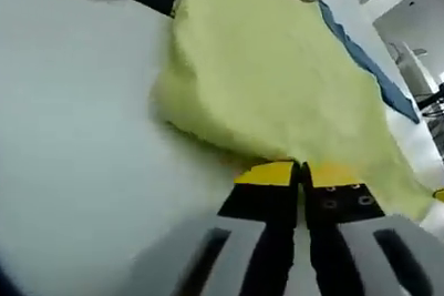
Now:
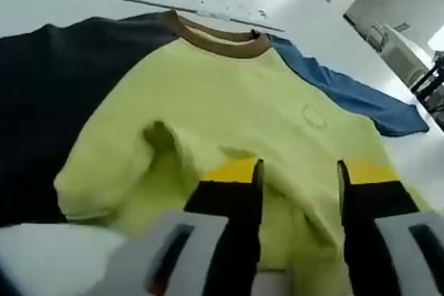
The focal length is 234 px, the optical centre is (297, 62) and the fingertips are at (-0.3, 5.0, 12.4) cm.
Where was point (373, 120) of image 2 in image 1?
[378, 81]
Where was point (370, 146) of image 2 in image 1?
[371, 103]
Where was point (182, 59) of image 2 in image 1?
out of view
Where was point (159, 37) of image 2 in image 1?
out of view
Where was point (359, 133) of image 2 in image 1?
[365, 82]
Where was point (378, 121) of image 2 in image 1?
[381, 85]
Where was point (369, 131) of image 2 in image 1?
[372, 83]
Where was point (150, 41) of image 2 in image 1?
out of view
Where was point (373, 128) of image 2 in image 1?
[377, 86]
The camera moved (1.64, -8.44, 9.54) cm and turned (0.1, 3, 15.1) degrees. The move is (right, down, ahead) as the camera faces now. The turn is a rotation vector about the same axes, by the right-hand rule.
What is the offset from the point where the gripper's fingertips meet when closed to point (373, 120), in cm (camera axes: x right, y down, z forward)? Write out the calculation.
Match in image 1: (378, 81)
Lens distortion: small
Without the rotation = (378, 81) rotated by (-0.1, -3, -15.1) degrees = (367, 61)
Shift in y = 61 − 120 = -59 px
Pixels from centre = 61 − 62 = -1 px
Depth = (focal length × move down − pixels from centre × move ahead) / shift = (234 × (-8.44) − (-1) × 9.54) / (-59) = (-1974.96 − (-9.54)) / (-59) = -1965.42 / (-59) = 33.3 cm
Right of the camera ≈ 11.5 cm
Down from the camera ≈ 8.8 cm
Offset = (right, down, depth) − fingertips = (11.5, 8.8, 33.3) − (-0.3, 5.0, 12.4) = (11.8, 3.8, 20.9) cm
Would the fingertips close on that exact spot? no
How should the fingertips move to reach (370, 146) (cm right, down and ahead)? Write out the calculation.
Match in image 1: (371, 103)
Lens distortion: too large to triangulate
Depth ≈ 26.3 cm
Right of the camera ≈ 8.9 cm
Down from the camera ≈ 10.4 cm
Offset = (right, down, depth) − fingertips = (8.9, 10.4, 26.3) − (-0.3, 5.0, 12.4) = (9.2, 5.4, 13.9) cm
Would the fingertips close on that exact spot? no
